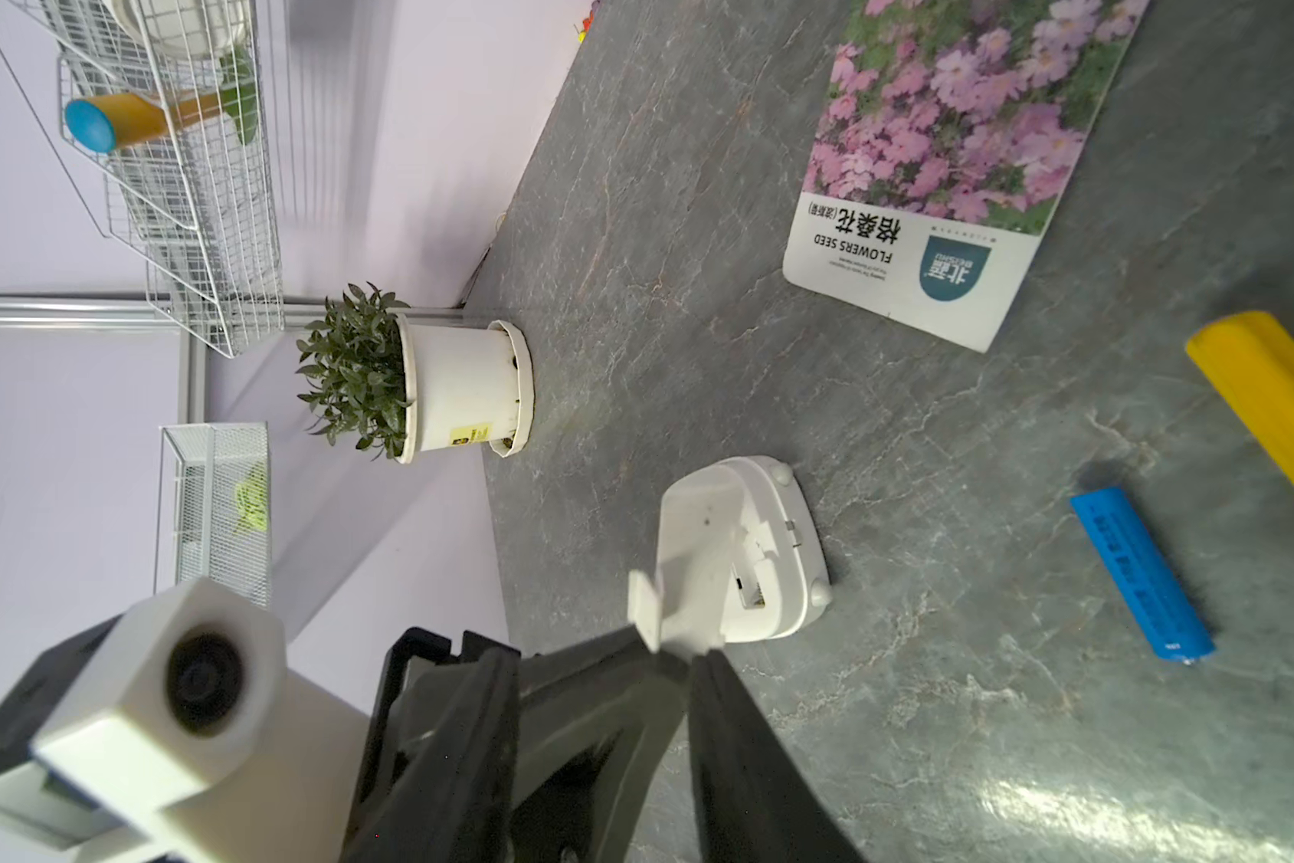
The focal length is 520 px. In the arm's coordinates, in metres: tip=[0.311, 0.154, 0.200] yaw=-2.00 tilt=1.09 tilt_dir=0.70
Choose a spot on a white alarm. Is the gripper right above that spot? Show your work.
White alarm: at (774, 549)
Going straight down, the gripper lands at: (1052, 522)
Offset right in the picture ≈ -0.097 m
Offset up in the picture ≈ -0.036 m
Picture right, in the arm's axes = (cos(yaw), sin(yaw)) = (cos(-2.00), sin(-2.00)) = (-0.416, -0.909)
Picture up, in the arm's axes = (-sin(yaw), cos(yaw)) = (0.909, -0.416)
Move = offset right * picture right + offset up * picture up = -0.097 * (-0.416, -0.909) + (-0.036) * (0.909, -0.416) = (0.008, 0.103) m
New position = tip + move = (0.311, 0.154) + (0.008, 0.103) = (0.319, 0.257) m
Length of the move = sqrt(0.008^2 + 0.103^2) = 0.103 m
Lined up (within 0.02 m)? 0.103 >= 0.02, so no
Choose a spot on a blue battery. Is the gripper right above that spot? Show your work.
Blue battery: at (1138, 572)
Going straight down, the gripper lands at: (1052, 522)
Offset right in the picture ≈ 0.026 m
Offset up in the picture ≈ -0.007 m
Picture right, in the arm's axes = (cos(yaw), sin(yaw)) = (cos(-2.00), sin(-2.00)) = (-0.416, -0.909)
Picture up, in the arm's axes = (-sin(yaw), cos(yaw)) = (0.909, -0.416)
Move = offset right * picture right + offset up * picture up = 0.026 * (-0.416, -0.909) + (-0.007) * (0.909, -0.416) = (-0.017, -0.021) m
New position = tip + move = (0.311, 0.154) + (-0.017, -0.021) = (0.294, 0.133) m
Length of the move = sqrt((-0.017)^2 + (-0.021)^2) = 0.027 m
Lined up (within 0.02 m)? 0.027 >= 0.02, so no
